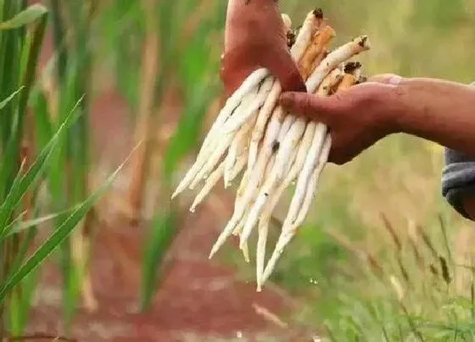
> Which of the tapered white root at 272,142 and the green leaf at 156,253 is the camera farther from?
The green leaf sits farther back.
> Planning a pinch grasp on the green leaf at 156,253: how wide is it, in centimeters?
roughly 4.7cm
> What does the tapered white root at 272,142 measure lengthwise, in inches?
Roughly 15.9in at its longest.
